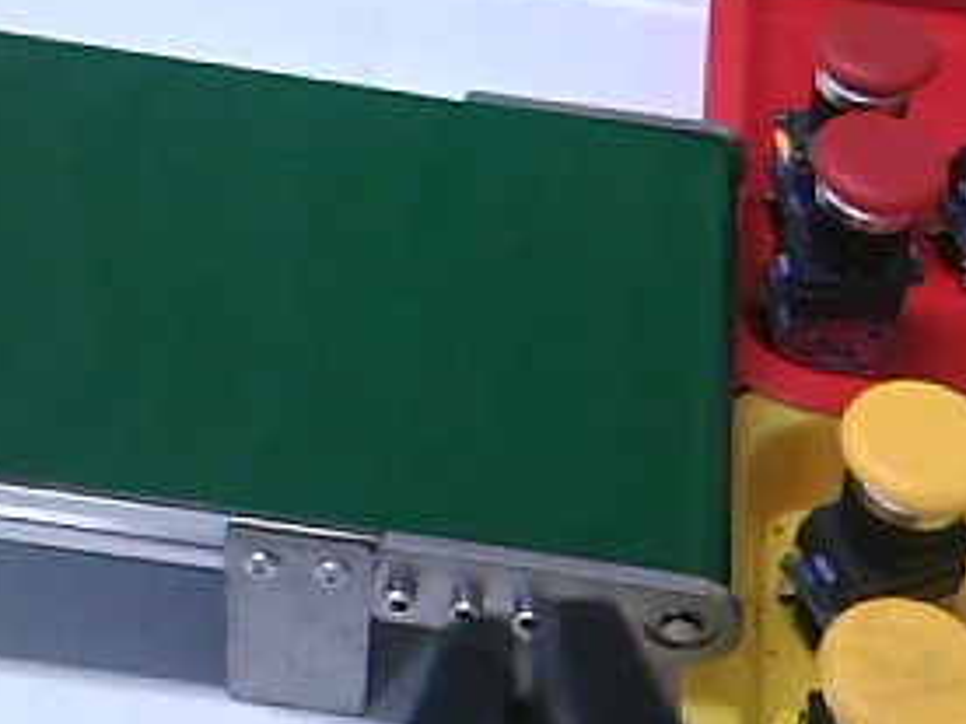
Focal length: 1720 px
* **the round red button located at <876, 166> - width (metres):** 0.037
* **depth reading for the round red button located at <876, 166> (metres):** 0.460
